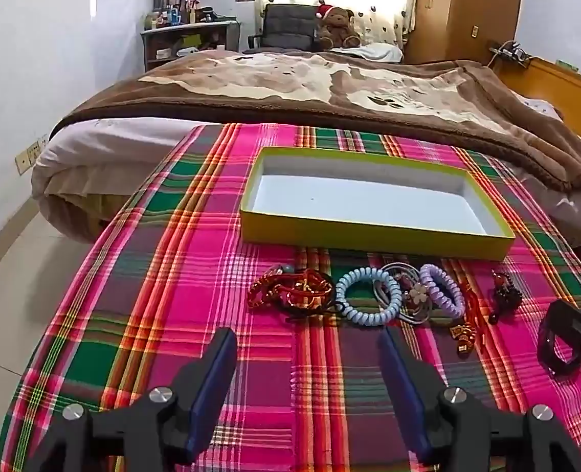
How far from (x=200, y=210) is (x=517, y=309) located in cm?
33.6

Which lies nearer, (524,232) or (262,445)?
(262,445)

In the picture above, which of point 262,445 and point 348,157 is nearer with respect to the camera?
point 262,445

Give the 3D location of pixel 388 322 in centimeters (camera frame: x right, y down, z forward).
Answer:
(7.5, 6.6, 22.6)

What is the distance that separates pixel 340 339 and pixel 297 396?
0.180 feet

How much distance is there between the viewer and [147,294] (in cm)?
23.2

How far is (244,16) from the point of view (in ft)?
7.25

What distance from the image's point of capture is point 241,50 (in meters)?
2.26

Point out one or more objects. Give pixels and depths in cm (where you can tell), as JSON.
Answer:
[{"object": "blue coil band", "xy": [369, 296]}, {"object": "plaid cloth", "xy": [188, 288], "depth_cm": 24.2}, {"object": "bed", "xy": [311, 94]}, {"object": "shallow yellow box", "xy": [377, 236], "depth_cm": 27.1}]

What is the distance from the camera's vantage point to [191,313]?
0.734ft

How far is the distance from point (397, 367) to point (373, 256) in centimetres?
19.9

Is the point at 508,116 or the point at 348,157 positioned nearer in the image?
the point at 348,157

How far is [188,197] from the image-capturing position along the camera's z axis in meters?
0.34

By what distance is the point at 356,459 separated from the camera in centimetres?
14.4

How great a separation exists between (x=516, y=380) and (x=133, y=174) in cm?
73.6

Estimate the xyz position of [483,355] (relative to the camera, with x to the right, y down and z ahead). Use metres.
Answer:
(0.149, 0.092, 0.198)

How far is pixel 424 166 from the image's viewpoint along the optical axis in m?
0.38

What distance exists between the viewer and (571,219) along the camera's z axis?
623 mm
